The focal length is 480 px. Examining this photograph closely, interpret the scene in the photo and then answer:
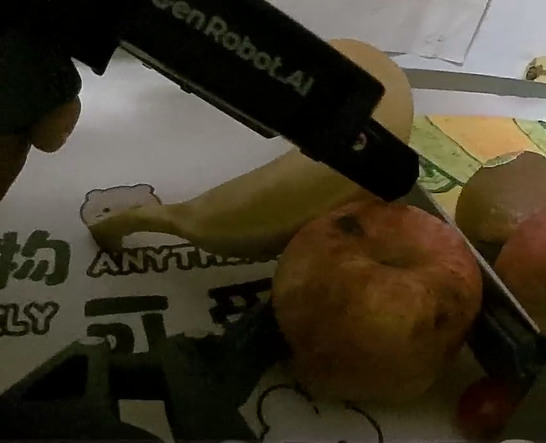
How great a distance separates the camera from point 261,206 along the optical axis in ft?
0.544

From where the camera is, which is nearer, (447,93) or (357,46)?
(357,46)

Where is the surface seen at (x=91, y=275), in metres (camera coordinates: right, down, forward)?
(-0.073, 0.022, 0.183)

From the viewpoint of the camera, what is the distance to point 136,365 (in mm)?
89

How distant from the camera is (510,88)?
338 mm

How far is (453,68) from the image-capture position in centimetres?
37.4

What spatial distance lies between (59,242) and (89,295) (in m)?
0.035

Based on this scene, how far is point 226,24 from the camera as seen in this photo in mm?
82

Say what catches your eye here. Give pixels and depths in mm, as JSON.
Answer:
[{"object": "kiwi", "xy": [513, 191], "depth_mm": 184}, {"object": "orange-red apple", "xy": [377, 301], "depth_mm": 108}]

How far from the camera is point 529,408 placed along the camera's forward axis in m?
0.062

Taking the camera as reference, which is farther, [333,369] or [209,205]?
[209,205]

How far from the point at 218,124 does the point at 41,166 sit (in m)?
0.109

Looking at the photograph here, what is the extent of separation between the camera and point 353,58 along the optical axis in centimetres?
22.0

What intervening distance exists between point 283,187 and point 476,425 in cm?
10.3

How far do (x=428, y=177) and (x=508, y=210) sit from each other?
3.36 inches

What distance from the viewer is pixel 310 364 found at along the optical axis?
122 mm

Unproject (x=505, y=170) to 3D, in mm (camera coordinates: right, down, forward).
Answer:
(100, -22, 193)

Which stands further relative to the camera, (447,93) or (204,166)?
(447,93)
